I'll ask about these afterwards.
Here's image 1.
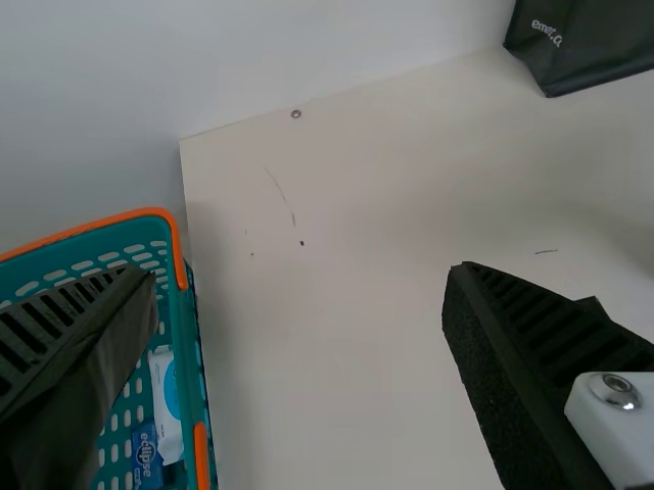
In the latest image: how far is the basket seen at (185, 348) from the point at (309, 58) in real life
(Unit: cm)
It's about 38.1 centimeters.
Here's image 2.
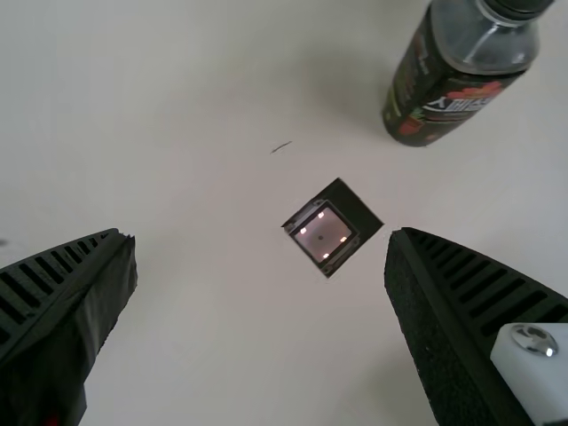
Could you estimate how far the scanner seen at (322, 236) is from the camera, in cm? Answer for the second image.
Maybe 30.8 centimeters.
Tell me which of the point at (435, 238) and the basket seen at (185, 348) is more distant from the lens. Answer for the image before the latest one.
The point at (435, 238) is the more distant one.
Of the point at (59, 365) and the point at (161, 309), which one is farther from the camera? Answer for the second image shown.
The point at (161, 309) is more distant.
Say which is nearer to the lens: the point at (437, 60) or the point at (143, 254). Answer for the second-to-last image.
The point at (143, 254) is the nearer one.
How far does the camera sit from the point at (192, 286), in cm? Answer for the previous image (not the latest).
About 43.8 centimeters from the camera.
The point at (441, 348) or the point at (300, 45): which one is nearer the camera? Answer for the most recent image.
The point at (441, 348) is nearer.
